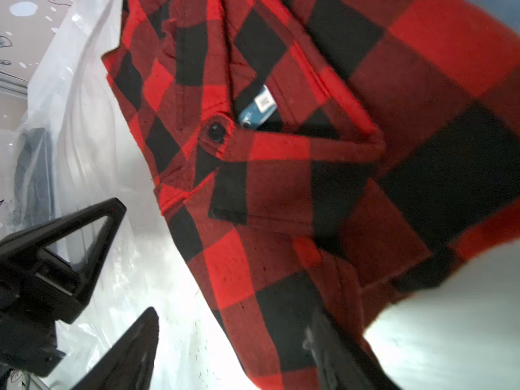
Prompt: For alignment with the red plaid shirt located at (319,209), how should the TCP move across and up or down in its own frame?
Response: 4.0 cm to the right and 3.7 cm up

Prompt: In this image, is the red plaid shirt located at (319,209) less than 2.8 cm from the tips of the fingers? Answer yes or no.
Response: No

